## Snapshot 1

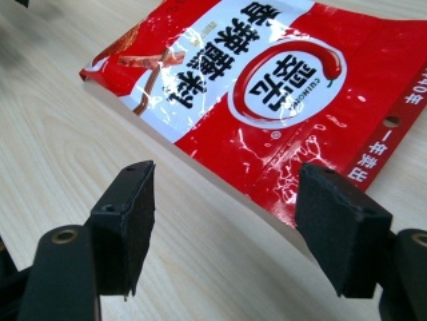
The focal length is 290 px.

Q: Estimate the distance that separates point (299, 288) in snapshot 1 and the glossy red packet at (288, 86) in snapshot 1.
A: 0.116 meters.
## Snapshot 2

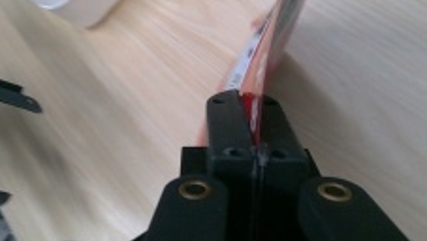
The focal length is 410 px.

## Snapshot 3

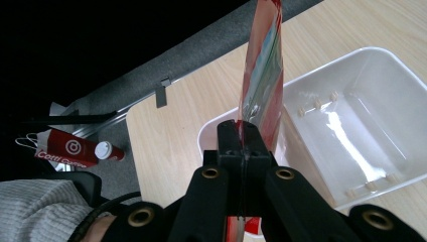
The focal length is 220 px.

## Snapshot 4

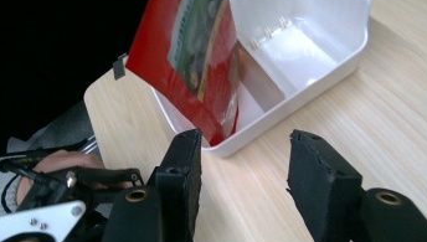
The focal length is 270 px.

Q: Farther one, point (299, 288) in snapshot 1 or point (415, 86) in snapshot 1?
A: Point (415, 86) in snapshot 1.
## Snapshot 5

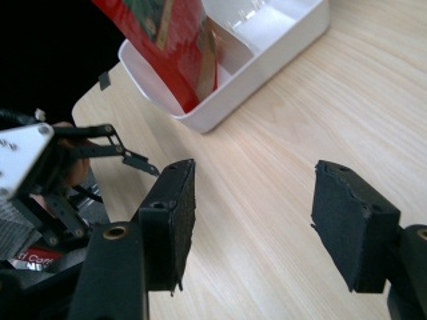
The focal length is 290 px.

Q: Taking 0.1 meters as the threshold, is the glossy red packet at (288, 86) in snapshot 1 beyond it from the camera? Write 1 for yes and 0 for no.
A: 1
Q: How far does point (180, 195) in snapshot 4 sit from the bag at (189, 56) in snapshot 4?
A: 0.156 meters.
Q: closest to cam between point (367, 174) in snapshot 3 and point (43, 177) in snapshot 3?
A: Point (367, 174) in snapshot 3.
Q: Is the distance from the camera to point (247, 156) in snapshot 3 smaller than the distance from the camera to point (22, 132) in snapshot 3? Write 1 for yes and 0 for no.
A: 1
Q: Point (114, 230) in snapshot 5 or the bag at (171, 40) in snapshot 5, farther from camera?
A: The bag at (171, 40) in snapshot 5.
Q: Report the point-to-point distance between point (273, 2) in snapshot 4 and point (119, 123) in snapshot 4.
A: 0.299 meters.
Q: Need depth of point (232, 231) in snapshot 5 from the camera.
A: 0.291 meters.
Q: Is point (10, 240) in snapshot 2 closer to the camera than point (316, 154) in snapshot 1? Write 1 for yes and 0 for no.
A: 0
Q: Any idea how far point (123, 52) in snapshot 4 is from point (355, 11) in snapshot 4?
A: 1.116 meters.
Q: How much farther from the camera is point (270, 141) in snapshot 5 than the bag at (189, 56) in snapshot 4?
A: 0.102 meters.
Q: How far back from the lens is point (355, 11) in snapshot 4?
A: 0.286 meters.
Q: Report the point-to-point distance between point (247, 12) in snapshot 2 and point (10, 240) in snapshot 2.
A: 0.307 meters.
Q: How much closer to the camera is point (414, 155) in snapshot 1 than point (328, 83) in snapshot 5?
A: 0.152 meters.
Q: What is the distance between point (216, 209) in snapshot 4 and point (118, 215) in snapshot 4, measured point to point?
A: 0.275 meters.
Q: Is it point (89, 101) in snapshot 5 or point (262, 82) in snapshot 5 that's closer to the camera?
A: Point (262, 82) in snapshot 5.
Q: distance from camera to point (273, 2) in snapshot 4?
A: 0.364 meters.
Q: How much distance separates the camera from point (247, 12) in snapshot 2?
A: 0.314 meters.
